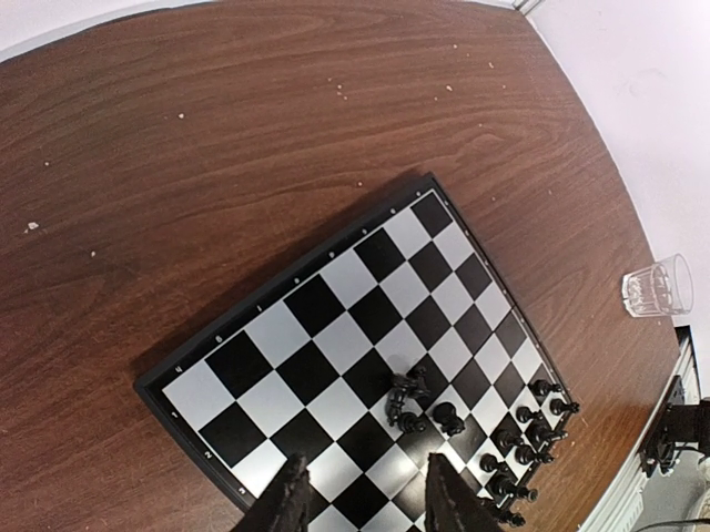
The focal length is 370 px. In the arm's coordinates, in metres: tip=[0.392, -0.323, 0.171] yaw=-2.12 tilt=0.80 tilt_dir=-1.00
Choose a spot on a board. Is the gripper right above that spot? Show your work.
Board: pixel (286, 376)
Where the gripper would land: (276, 417)
Error right in the image ≈ 0.006 m
Error up in the image ≈ 0.026 m
Image right, in the arm's axes = (cos(yaw), sin(yaw)) = (cos(-2.12), sin(-2.12)) = (-0.522, -0.853)
Image up, in the arm's axes = (-sin(yaw), cos(yaw)) = (0.853, -0.522)
Move = error right × image right + error up × image up = 0.006 × (-0.522, -0.853) + 0.026 × (0.853, -0.522) = (0.019, -0.019) m
Target = tip + move = (0.392, -0.323) + (0.019, -0.019) = (0.411, -0.342) m
Distance to move = √(0.019² + (-0.019)²) = 0.027 m
Lined up (within 0.02 m)? 0.027 ≥ 0.02, so no
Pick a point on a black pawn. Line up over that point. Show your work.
Black pawn: pixel (558, 407)
Where the gripper would land: (276, 417)
Error right in the image ≈ 0.267 m
Error up in the image ≈ -0.010 m (measured parallel to the ground, though from here the point appears above the landing spot)
Image right, in the arm's axes = (cos(yaw), sin(yaw)) = (cos(-2.12), sin(-2.12)) = (-0.522, -0.853)
Image up, in the arm's axes = (-sin(yaw), cos(yaw)) = (0.853, -0.522)
Move = error right × image right + error up × image up = 0.267 × (-0.522, -0.853) + (-0.010) × (0.853, -0.522) = (-0.148, -0.223) m
Target = tip + move = (0.392, -0.323) + (-0.148, -0.223) = (0.244, -0.546) m
Distance to move = √((-0.148)² + (-0.223)²) = 0.268 m
Lined up before the move (within 0.02 m)? 0.268 ≥ 0.02, so no
